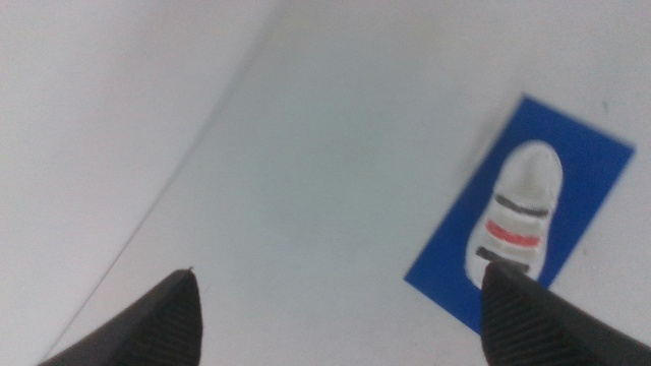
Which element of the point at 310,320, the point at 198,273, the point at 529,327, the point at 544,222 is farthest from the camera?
the point at 198,273

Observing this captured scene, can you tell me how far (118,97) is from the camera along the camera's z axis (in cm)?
40.4

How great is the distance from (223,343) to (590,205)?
0.361 meters

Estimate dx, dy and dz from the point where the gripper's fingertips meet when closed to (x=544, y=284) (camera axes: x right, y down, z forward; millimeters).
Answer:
(172, 53, 261)

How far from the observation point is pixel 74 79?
1.188 feet

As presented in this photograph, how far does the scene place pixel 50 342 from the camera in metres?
0.518

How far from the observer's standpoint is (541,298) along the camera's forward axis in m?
0.094

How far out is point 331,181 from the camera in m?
0.473

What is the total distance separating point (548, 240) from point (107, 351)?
379 mm

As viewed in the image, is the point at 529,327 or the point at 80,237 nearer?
the point at 529,327

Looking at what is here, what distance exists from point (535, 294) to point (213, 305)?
0.428m

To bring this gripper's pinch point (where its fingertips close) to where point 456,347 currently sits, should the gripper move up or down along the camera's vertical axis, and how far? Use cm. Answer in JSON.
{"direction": "down", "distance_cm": 10.9}

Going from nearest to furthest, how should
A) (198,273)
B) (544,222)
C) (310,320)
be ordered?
(544,222), (310,320), (198,273)

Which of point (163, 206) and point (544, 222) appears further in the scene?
point (163, 206)

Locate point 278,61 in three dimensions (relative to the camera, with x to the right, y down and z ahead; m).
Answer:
(-0.060, -0.142, 0.529)

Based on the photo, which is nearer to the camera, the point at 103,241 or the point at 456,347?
the point at 456,347

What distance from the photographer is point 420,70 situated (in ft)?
1.538

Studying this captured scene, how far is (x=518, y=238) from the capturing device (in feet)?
1.214

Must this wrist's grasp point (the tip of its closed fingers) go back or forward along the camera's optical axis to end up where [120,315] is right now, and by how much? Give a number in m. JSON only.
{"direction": "back", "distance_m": 0.026}

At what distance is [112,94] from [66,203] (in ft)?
0.371

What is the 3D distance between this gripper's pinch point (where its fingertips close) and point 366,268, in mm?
323

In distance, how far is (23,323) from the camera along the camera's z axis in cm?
46.7

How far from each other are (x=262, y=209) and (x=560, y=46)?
0.331 m

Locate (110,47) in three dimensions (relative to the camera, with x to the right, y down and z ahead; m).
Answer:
(-0.177, -0.111, 0.371)

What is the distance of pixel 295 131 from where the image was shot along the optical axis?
1.642 feet

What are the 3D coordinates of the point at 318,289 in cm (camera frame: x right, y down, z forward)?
(-1.1, 10.1, 44.6)

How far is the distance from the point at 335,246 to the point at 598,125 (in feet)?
0.849
